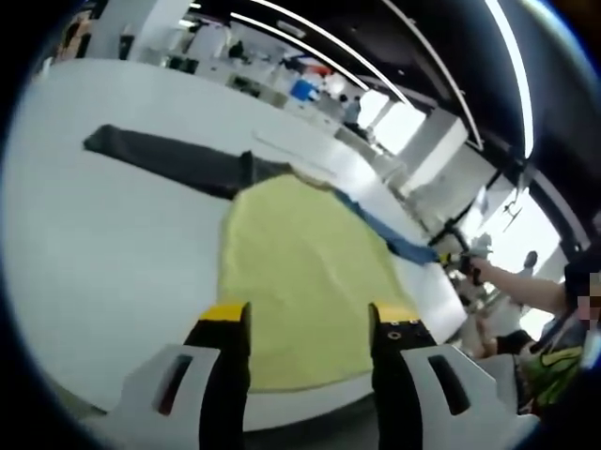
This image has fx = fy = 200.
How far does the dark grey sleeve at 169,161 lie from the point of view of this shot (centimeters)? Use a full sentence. Looking through the camera, the dark grey sleeve at 169,161 is about 24.5 centimeters away.
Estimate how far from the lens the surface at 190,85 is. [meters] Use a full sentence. Seen from the camera, the surface at 190,85 lies at a depth of 0.554 meters.
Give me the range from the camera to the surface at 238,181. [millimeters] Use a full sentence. From the lens, the surface at 238,181 is about 309 millimeters away.
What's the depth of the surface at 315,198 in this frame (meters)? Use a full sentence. The estimated depth of the surface at 315,198 from the camera is 0.413 meters.
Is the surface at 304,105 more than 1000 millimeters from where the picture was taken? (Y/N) Y
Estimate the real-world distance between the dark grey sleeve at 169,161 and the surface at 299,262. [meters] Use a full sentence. As the crow flies, the dark grey sleeve at 169,161 to the surface at 299,262 is 0.252 meters.
